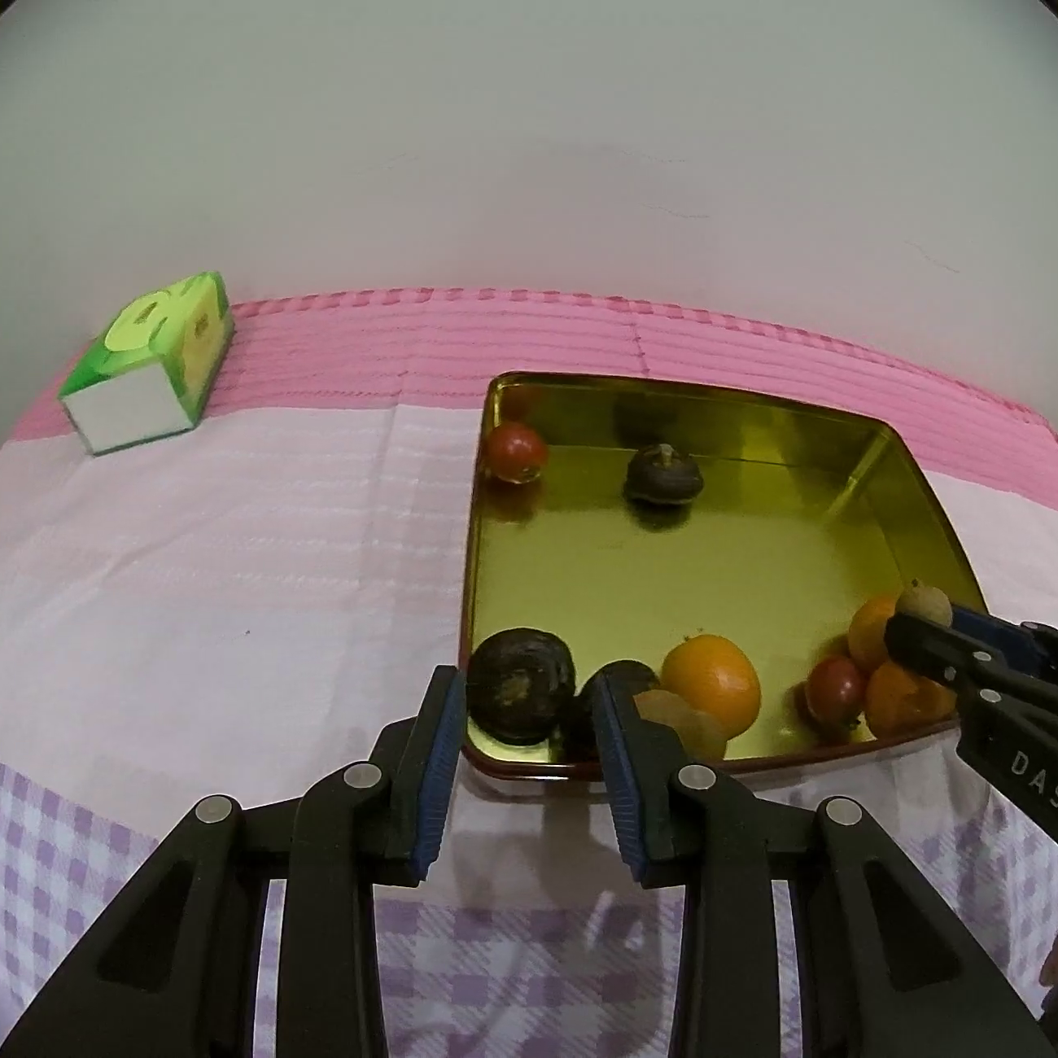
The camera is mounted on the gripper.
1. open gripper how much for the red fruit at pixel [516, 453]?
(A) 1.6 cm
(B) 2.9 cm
(B)
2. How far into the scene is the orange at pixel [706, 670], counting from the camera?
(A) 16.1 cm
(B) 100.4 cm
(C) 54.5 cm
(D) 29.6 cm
(A)
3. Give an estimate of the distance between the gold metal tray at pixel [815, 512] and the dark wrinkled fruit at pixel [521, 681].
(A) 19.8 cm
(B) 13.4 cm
(A)
